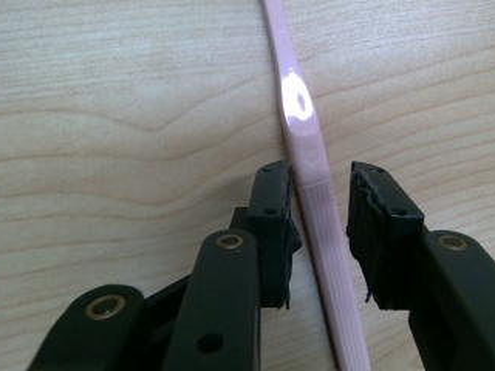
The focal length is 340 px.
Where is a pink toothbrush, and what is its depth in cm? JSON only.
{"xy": [305, 142], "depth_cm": 11.5}
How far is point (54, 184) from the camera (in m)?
0.104
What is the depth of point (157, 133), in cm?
10.7
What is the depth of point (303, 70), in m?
0.113
